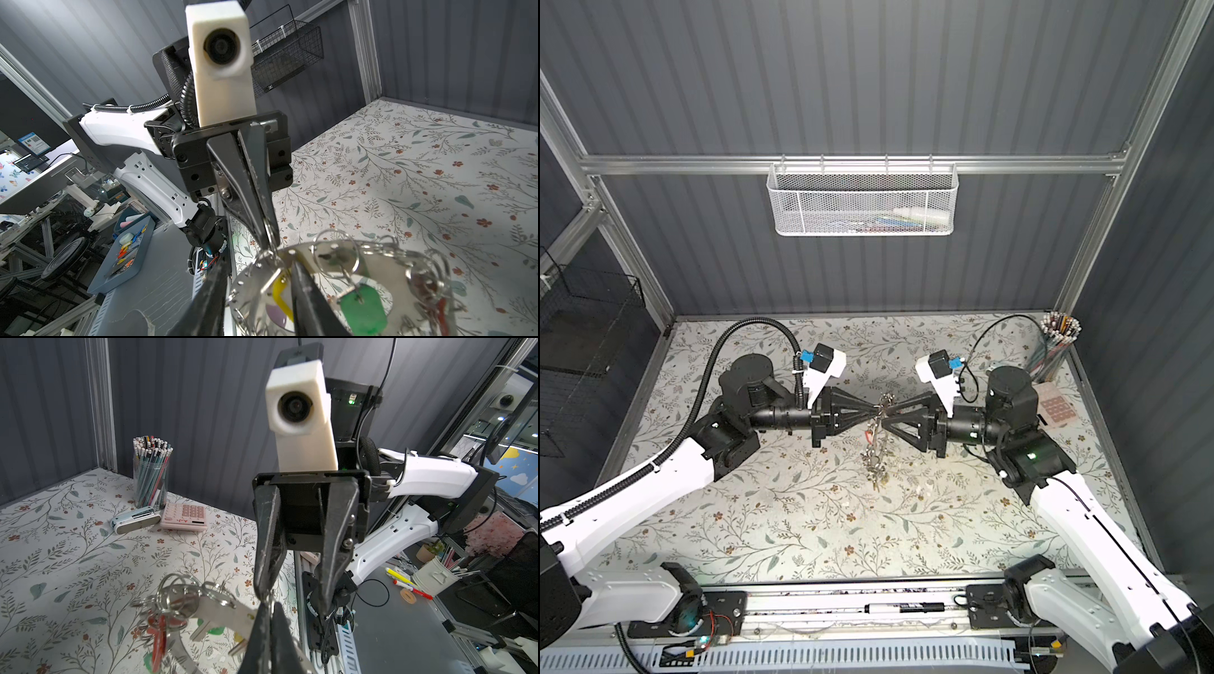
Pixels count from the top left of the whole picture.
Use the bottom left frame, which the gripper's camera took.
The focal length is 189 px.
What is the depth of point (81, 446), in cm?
58.5
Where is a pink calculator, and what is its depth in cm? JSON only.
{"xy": [185, 515], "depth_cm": 56.5}
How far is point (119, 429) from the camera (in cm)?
62.7
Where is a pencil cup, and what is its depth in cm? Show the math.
Pixel: (150, 474)
Opposite edges: (153, 436), (153, 506)
Size in pixels = 506 - 436 = 70 px
Physical size ≈ 18.6 cm
Distance from the camera = focal length * physical size / size in pixels = 189 * 18.6 / 70 = 50.2 cm
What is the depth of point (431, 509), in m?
0.376
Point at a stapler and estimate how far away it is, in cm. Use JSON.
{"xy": [135, 519], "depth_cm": 48.6}
